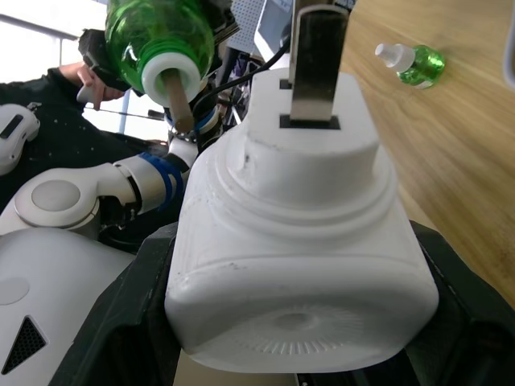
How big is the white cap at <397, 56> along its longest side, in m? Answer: 0.040 m
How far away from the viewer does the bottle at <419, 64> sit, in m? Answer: 0.366 m
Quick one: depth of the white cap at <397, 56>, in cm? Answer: 36.4 cm
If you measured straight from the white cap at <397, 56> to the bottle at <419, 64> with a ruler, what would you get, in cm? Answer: 2.8 cm
